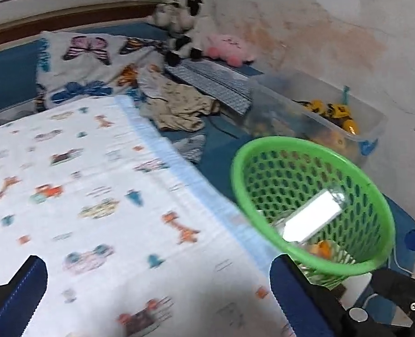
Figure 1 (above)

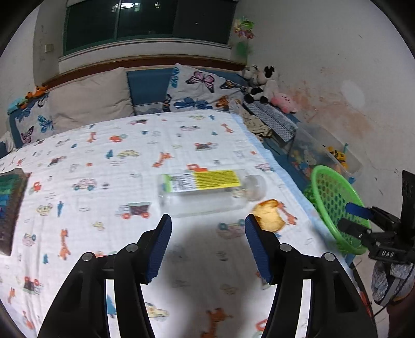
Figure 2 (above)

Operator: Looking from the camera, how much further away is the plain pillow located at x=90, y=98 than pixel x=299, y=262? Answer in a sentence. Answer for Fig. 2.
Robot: The distance from the camera to the plain pillow located at x=90, y=98 exceeds that to pixel x=299, y=262 by 64 cm.
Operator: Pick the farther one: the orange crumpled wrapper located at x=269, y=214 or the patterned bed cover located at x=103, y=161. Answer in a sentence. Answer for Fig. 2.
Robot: From the camera's viewpoint, the farther of the orange crumpled wrapper located at x=269, y=214 and the patterned bed cover located at x=103, y=161 is the patterned bed cover.
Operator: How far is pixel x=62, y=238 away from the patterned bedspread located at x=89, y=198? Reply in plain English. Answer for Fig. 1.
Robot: Straight-line distance, pixel x=62, y=238 to the patterned bedspread located at x=89, y=198: 7 cm.
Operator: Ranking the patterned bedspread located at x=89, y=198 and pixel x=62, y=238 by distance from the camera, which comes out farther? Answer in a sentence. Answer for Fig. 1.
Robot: Of the two, the patterned bedspread located at x=89, y=198 and pixel x=62, y=238, the farther is the patterned bedspread located at x=89, y=198.
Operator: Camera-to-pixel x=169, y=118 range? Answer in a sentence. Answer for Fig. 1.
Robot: The camera is separated from pixel x=169, y=118 by 107 cm.
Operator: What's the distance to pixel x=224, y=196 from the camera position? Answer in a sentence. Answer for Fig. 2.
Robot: From the look of it, pixel x=224, y=196 is 26 cm from the camera.
